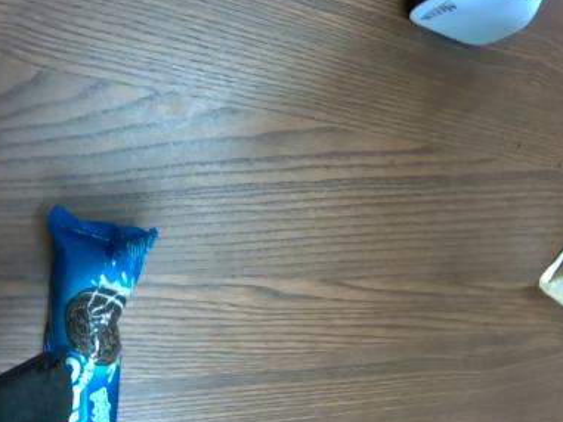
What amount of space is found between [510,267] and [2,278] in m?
0.43

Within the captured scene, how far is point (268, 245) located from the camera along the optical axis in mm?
356

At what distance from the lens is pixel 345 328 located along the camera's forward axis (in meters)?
0.39

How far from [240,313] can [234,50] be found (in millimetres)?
186

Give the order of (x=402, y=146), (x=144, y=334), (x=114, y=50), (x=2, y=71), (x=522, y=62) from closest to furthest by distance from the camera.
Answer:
1. (x=2, y=71)
2. (x=114, y=50)
3. (x=144, y=334)
4. (x=402, y=146)
5. (x=522, y=62)

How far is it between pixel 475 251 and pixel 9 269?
376mm

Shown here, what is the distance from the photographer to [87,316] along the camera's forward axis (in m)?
0.27

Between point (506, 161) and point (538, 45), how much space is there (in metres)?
0.12

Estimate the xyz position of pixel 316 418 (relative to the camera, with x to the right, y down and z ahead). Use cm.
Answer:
(3.0, 17.1, 39.3)

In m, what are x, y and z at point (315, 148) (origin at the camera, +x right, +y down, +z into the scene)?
(0.026, -0.047, 0.363)

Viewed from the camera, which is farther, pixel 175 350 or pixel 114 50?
pixel 175 350

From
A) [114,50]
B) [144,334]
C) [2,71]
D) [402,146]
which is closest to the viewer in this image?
[2,71]

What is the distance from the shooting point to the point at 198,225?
334 millimetres

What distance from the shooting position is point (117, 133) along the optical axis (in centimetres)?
30.6

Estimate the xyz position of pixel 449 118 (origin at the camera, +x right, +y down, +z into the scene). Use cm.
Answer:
(14.9, -8.2, 41.4)

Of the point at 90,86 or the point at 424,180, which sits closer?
the point at 90,86

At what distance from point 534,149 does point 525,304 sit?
0.16m

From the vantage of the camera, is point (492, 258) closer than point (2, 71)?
No

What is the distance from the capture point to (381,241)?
1.307ft

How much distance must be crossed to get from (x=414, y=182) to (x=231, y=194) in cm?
16.3

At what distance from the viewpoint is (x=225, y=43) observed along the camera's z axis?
32.6 cm

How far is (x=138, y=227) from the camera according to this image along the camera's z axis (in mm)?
317

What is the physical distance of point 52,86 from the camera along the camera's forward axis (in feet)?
0.95
